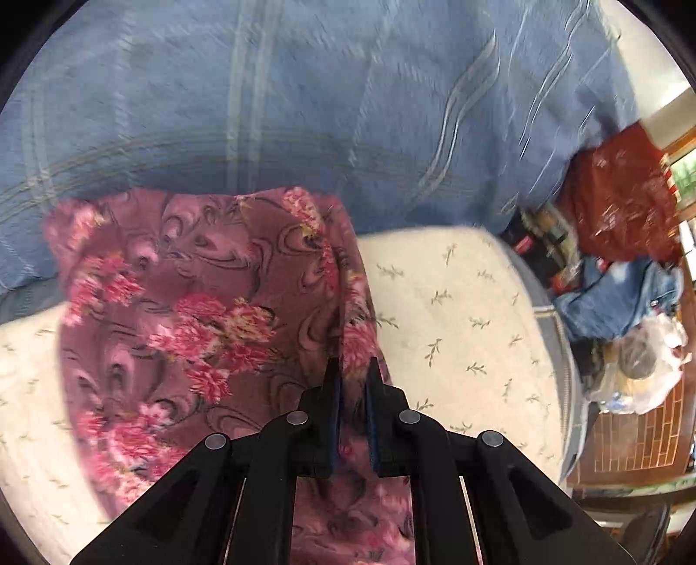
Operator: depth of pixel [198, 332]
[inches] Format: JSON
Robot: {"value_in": 4.9}
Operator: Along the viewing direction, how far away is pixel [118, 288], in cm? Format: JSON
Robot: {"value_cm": 11.0}
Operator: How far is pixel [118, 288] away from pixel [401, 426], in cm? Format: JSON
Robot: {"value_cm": 15.5}
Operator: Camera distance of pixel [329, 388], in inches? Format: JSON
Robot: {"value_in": 3.3}
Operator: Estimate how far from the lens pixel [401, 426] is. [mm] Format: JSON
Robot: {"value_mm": 65}
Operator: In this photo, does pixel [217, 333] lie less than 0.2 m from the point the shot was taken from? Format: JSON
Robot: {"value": true}
